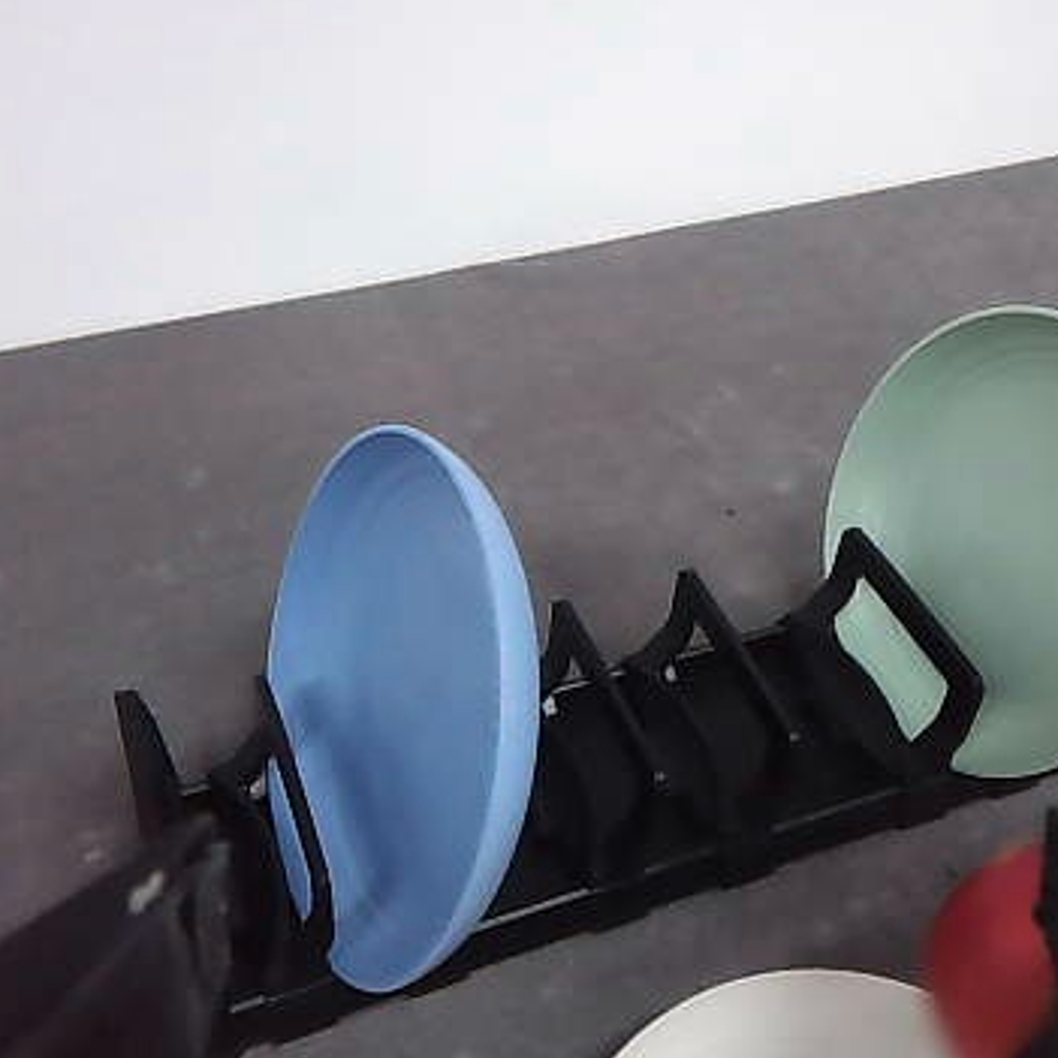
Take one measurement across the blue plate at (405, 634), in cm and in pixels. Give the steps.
Actual size ≈ 19.0 cm
Edge pixels: (355, 438), (464, 935)
Size in pixels = √((464 - 355)² + (935 - 438)²) = 509 px
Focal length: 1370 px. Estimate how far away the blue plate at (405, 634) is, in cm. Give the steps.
Distance from the camera = focal length × actual size / size in pixels = 1370 × 19.0 / 509 = 51.1 cm
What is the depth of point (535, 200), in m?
0.906
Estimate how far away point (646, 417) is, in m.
0.803
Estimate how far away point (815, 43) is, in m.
0.925
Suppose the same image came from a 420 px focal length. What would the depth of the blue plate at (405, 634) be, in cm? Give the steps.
Distance from the camera = focal length × actual size / size in pixels = 420 × 19.0 / 509 = 15.7 cm
